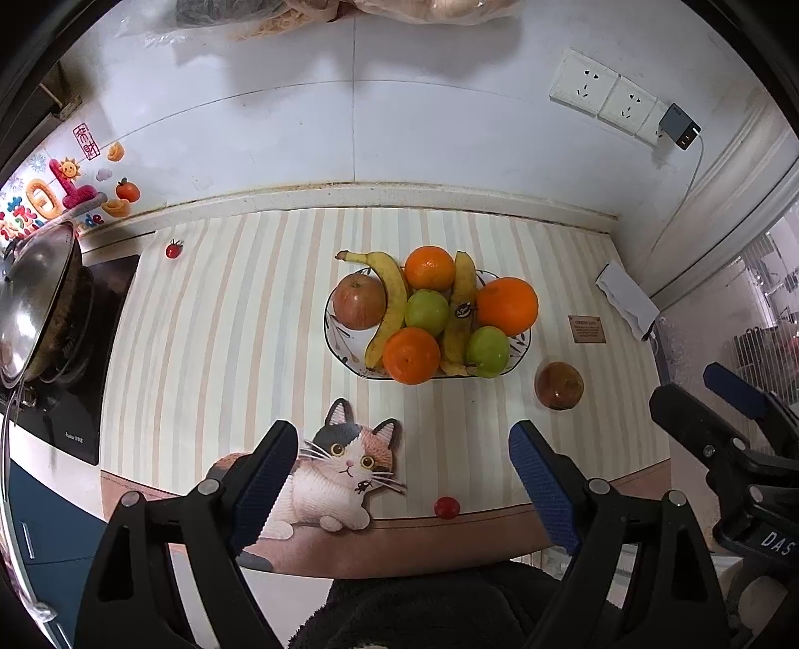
1. Working up from the photo's lower edge, would the red apple located at (358, 300) be met sooner than the small cherry tomato located at (447, 508)?
no
2. Going to the red apple located at (358, 300) after the lone brownish-red apple located at (559, 385), would the gripper head right or left?
left
3. Trimming a strip off just one side edge, which side, left or right, would you crop to cut out the lone brownish-red apple located at (559, 385) but keep the red apple located at (358, 300)?
right
